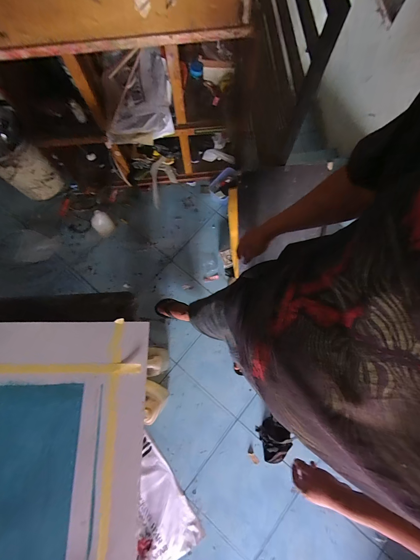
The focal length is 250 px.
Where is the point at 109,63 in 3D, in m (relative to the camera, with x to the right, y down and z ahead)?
(-0.426, -0.923, 1.069)

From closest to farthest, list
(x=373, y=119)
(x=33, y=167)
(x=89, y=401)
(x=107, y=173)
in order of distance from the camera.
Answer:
(x=89, y=401), (x=33, y=167), (x=107, y=173), (x=373, y=119)

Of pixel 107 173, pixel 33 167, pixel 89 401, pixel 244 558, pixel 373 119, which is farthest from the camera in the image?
pixel 373 119

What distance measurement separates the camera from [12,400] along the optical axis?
1.819 feet

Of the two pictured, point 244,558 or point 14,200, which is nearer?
point 244,558

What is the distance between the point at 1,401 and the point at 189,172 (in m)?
1.352

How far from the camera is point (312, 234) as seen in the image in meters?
0.487

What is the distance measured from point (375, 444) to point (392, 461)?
14mm

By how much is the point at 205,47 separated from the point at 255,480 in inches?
74.58

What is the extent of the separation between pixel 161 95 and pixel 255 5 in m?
0.440

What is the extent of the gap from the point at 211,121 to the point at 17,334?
128.3cm

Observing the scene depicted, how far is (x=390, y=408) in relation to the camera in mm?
188

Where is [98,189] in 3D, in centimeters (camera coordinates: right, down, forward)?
(-67.5, -54.4, 151.7)

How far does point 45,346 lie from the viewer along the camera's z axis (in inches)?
22.90

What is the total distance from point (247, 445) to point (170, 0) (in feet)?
5.578

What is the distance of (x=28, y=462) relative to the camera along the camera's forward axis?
52.8cm

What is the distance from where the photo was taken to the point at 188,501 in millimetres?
1128

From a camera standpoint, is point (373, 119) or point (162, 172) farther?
point (373, 119)

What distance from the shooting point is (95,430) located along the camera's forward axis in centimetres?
55.1

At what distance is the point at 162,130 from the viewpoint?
3.555 feet

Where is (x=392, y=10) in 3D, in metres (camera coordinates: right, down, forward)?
(0.973, -1.438, 1.339)

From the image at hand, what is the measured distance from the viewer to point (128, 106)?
111.2 cm

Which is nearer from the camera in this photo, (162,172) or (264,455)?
(264,455)
